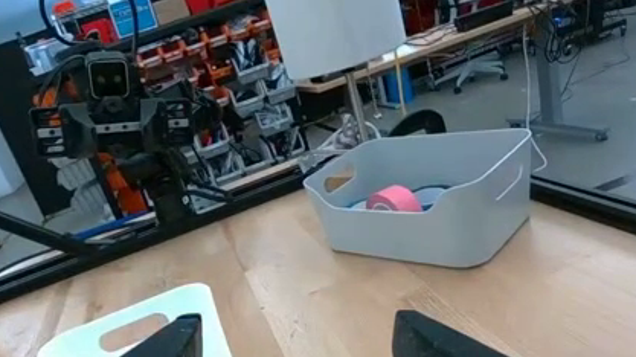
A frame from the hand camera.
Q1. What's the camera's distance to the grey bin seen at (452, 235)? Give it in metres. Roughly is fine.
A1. roughly 0.43 metres

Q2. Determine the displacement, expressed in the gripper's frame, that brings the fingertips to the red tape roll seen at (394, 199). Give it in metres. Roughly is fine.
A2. right: 0.13 metres, down: 0.07 metres and forward: 0.36 metres

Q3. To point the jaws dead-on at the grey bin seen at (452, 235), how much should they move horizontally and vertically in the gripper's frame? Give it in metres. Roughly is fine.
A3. right: 0.17 metres and down: 0.09 metres

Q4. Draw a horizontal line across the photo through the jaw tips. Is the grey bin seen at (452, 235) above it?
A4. yes

